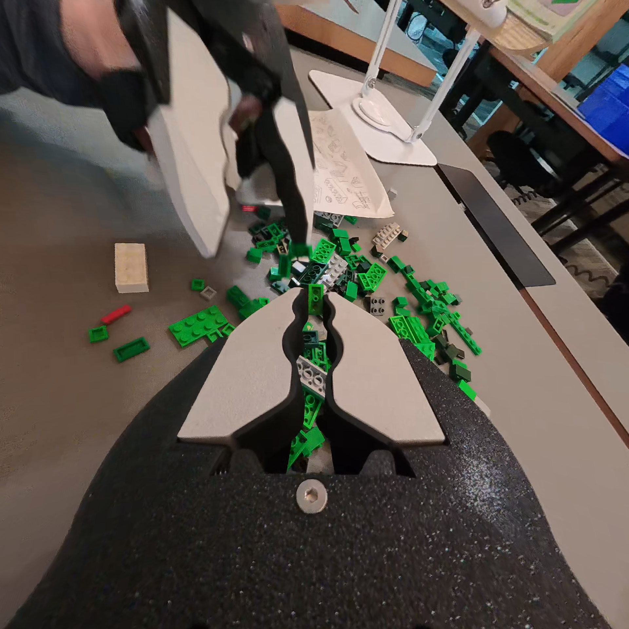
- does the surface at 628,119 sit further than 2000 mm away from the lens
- nope
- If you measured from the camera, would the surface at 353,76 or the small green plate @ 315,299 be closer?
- the small green plate @ 315,299
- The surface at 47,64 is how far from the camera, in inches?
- 5.6 in
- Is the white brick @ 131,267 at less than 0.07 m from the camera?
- nope
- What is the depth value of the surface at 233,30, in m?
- 0.122 m
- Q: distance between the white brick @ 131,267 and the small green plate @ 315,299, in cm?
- 12.1 cm
